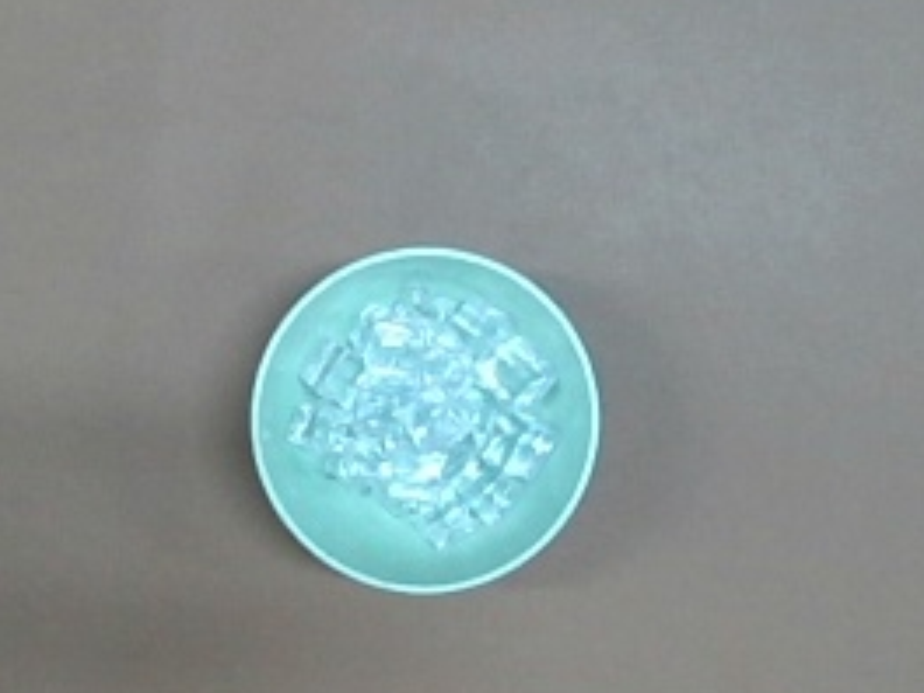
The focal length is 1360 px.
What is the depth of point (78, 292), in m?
0.571
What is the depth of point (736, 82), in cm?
55.6
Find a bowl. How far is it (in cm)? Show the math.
Location: (288, 421)
Endpoints: (250, 423), (603, 423)
Apparent span = 603 − 250 = 353 px
Real span ≈ 14.1 cm
Depth = focal length × real span / apparent span = 1360 × 14.1 / 353 = 54.3 cm
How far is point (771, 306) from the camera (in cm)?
57.0
